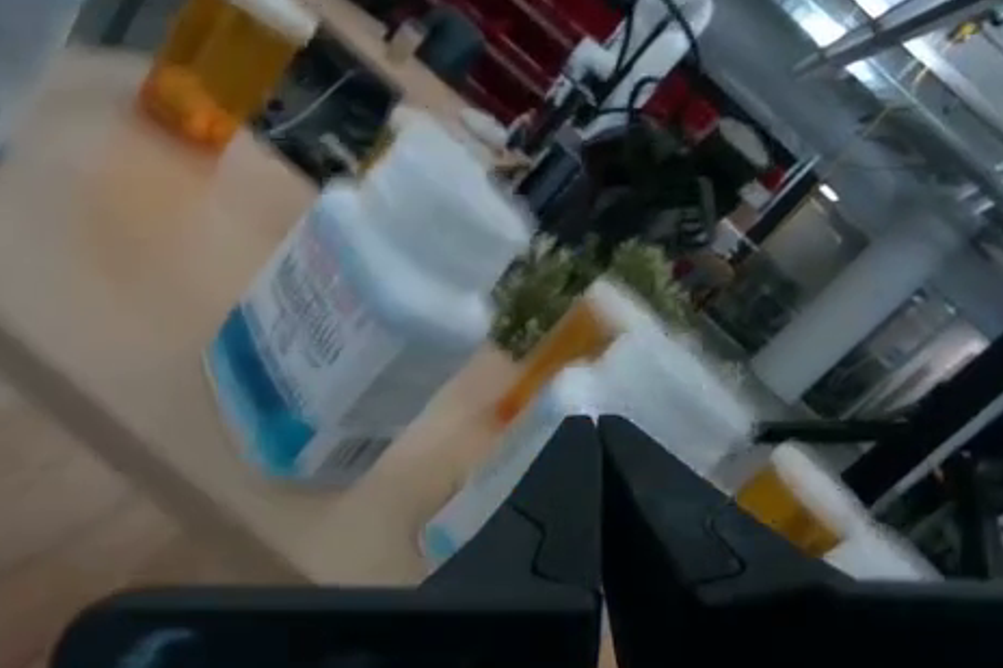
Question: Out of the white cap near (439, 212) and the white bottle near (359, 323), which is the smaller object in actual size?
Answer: the white cap

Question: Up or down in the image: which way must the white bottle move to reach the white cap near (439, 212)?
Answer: up

